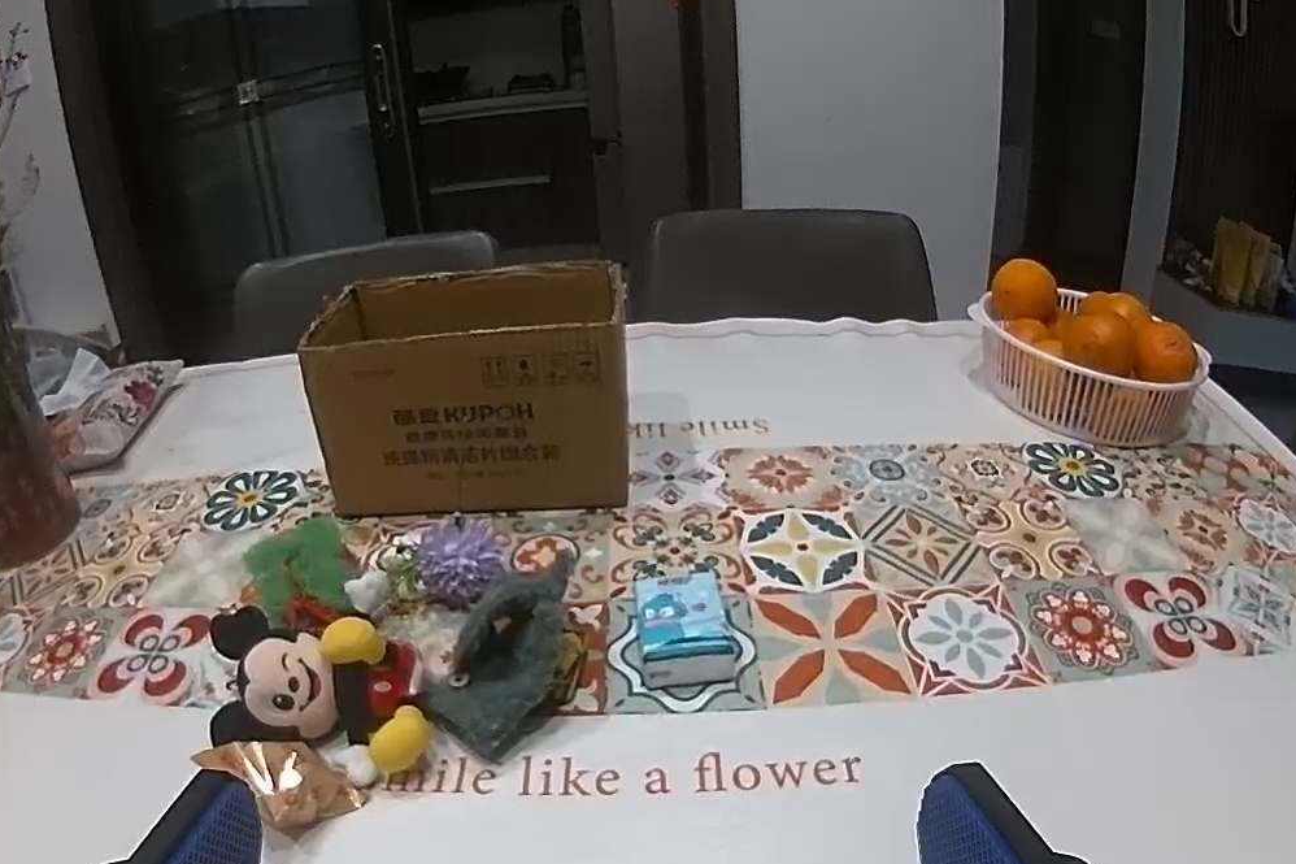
Question: From this vantage point, how far off is the mouse plush toy at (316, 674)?
A. 35.6 inches
B. 7.9 inches
C. 16.8 inches
Answer: C

Question: The blue tissue pack and the open cardboard box: which one is nearer to the camera?
A. the blue tissue pack
B. the open cardboard box
Answer: A

Question: Is the blue tissue pack small enough across to fit a 4.1 inches opening?
A. Yes
B. No
Answer: A

Question: Is it the green fuzzy toy at (303, 564) or the shiny gold wrapped packet that's closer to the camera?
A. the shiny gold wrapped packet
B. the green fuzzy toy
Answer: A

Question: whats closer to the camera the purple spiky ball or the white table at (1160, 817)
A. the purple spiky ball
B. the white table
Answer: B

